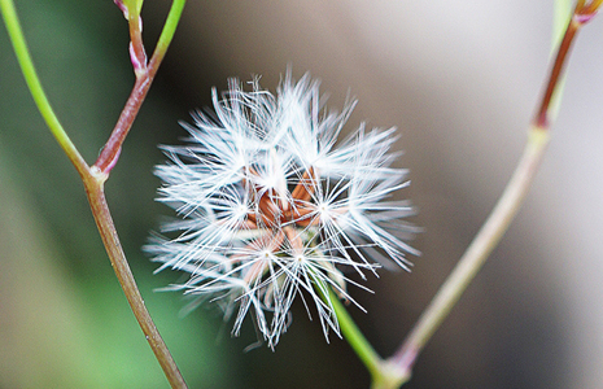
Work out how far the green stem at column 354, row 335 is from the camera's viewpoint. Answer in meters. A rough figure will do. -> Along the camera's viewing axis, the green stem at column 354, row 335 is 0.04 m out.
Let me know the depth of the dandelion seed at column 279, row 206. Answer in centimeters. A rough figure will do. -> From the lens, the dandelion seed at column 279, row 206 is about 4 cm away.
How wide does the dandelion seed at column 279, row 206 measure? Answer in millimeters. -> The true width of the dandelion seed at column 279, row 206 is 14 mm.
